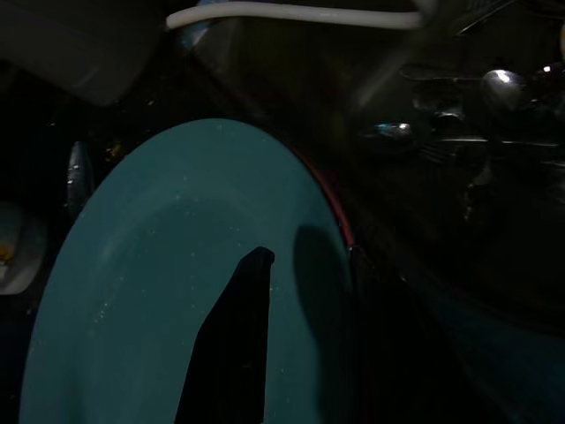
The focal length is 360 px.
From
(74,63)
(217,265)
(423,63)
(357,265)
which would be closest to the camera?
(357,265)

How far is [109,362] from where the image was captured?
0.624 feet

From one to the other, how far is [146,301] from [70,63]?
205 millimetres

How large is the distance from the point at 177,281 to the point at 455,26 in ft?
1.337

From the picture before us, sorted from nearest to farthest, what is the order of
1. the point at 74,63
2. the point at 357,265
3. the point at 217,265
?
1. the point at 357,265
2. the point at 217,265
3. the point at 74,63

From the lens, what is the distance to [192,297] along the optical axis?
0.549ft

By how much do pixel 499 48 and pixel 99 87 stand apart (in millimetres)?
389

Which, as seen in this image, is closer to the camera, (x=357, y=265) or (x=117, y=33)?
(x=357, y=265)

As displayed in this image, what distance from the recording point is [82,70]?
0.929 feet

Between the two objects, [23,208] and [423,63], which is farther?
[423,63]

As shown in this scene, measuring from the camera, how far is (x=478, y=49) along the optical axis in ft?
1.244

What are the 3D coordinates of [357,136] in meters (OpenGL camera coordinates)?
(0.084, 0.080, -0.405)

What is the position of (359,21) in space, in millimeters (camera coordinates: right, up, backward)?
(60, 146, -281)

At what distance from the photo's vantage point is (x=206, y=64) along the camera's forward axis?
30.6 cm

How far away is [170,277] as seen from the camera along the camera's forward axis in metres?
0.181

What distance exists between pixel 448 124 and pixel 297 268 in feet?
1.041

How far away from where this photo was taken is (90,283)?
213 millimetres

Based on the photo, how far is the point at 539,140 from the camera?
1.030ft

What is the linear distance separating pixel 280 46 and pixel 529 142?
9.47 inches

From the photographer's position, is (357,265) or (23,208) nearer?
(357,265)

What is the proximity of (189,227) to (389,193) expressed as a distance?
24.6cm

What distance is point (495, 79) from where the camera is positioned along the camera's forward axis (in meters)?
0.342

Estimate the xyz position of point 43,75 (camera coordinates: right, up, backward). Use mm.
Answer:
(-192, 105, -286)
